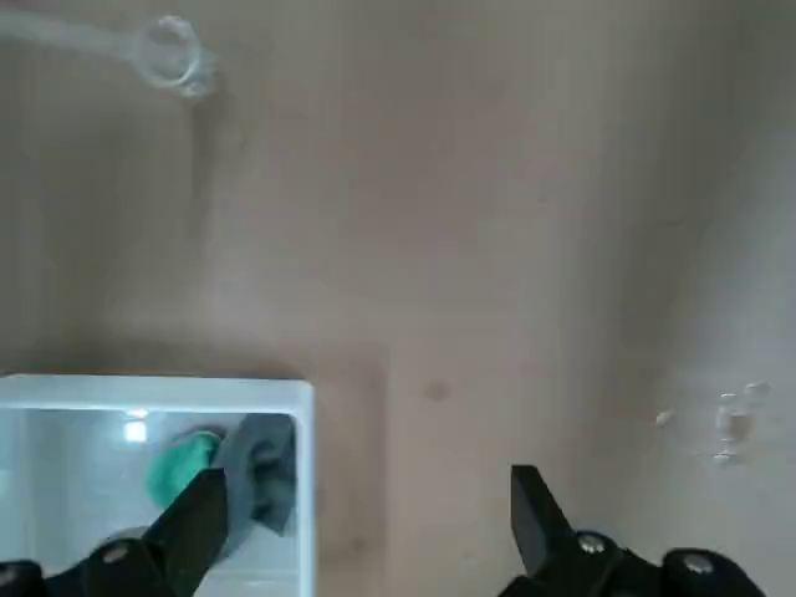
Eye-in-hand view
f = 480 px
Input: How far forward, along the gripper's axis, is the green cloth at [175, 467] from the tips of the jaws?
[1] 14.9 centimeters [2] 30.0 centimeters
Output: [2] 30.0 centimeters
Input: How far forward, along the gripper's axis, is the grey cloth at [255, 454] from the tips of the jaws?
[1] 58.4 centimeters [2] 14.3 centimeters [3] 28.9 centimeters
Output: [3] 28.9 centimeters
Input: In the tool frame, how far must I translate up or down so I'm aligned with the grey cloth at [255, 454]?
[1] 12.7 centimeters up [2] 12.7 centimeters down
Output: [2] 12.7 centimeters down
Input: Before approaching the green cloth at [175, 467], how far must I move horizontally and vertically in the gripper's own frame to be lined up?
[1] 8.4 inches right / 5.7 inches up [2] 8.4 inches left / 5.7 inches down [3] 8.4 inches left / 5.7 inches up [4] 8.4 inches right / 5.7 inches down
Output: [2] 8.4 inches left / 5.7 inches down
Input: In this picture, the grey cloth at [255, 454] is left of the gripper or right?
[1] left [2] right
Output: [1] left
